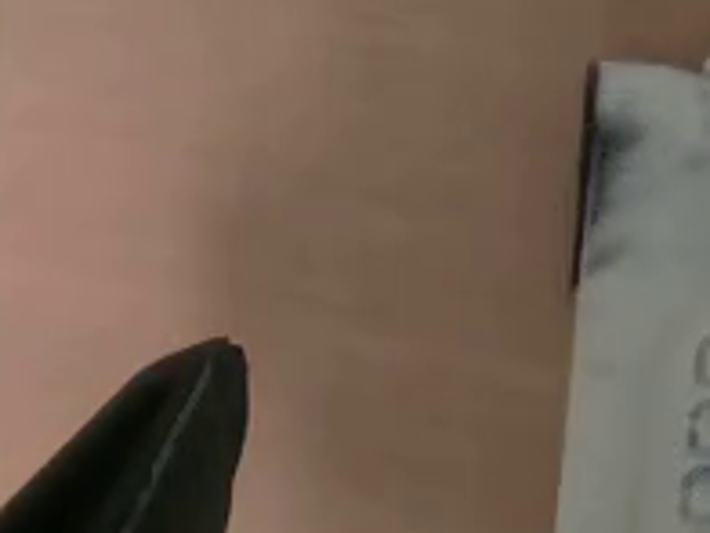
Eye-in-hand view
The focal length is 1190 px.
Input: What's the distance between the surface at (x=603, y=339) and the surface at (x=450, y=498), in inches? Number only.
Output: 1.5
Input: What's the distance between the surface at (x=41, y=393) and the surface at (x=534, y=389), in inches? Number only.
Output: 2.8
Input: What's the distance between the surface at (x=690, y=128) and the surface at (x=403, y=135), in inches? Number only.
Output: 1.8
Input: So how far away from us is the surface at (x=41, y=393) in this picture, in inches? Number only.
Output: 7.2
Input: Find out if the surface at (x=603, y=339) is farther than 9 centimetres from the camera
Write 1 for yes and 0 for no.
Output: 1
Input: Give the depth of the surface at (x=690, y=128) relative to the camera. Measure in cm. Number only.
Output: 14.8
